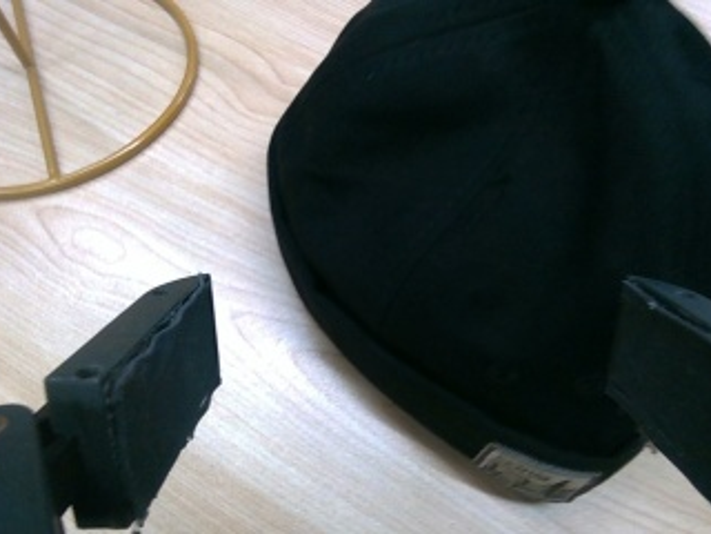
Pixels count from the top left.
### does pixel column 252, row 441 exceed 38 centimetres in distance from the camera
no

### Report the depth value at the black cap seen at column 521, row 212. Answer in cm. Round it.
Its depth is about 13 centimetres.

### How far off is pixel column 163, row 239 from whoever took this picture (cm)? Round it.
Its depth is about 20 centimetres.

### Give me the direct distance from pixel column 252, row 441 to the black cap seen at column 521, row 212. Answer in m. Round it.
Approximately 0.12 metres.

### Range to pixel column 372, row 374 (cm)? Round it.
I'd say 17 centimetres.

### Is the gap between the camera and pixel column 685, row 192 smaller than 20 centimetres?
yes

